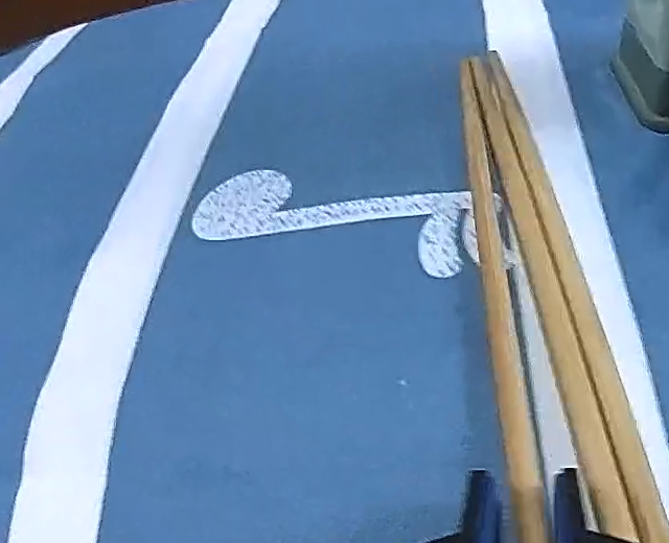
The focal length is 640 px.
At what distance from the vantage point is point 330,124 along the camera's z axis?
230mm

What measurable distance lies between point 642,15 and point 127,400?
20.4cm

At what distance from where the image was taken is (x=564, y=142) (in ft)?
0.665

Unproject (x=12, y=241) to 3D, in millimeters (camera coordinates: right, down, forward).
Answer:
(-124, -13, 223)

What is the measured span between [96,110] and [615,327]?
0.784ft

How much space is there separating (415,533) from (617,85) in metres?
0.185

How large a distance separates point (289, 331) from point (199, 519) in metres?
0.054

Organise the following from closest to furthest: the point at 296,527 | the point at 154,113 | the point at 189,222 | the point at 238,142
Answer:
the point at 296,527 → the point at 189,222 → the point at 238,142 → the point at 154,113

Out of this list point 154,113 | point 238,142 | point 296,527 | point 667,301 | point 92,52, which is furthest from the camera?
point 92,52

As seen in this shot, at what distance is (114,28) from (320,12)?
129 mm

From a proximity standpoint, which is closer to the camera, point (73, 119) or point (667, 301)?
point (667, 301)

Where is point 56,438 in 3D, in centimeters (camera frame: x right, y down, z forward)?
(-7.7, 4.1, 15.8)

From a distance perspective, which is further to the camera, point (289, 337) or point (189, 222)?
point (189, 222)

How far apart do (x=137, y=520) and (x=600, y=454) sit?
106 mm

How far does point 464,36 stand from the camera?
26.3cm

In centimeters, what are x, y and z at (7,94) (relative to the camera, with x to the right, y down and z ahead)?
(-18.8, -9.8, 31.9)

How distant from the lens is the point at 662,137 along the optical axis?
0.198m

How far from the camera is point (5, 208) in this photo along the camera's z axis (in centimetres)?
24.0

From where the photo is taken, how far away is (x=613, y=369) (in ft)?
0.450

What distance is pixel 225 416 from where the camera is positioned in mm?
153

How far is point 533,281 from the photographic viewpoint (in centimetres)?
16.0

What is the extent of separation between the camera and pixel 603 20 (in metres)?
0.262
